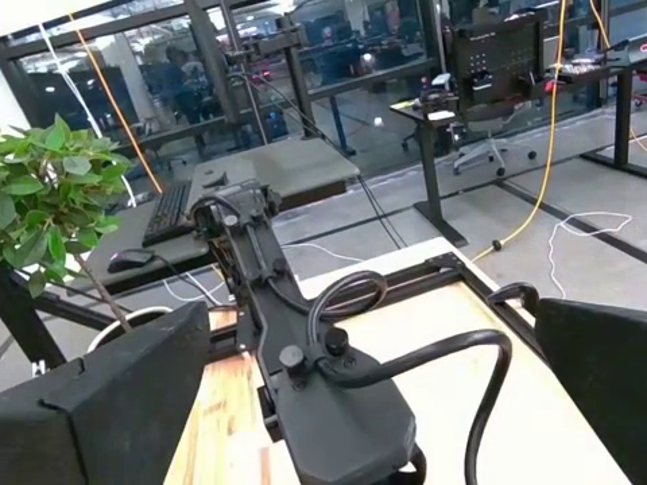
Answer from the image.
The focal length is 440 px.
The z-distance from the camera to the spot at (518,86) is 2.37 m.
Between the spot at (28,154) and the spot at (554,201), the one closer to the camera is the spot at (28,154).
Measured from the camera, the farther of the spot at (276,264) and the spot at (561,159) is the spot at (561,159).
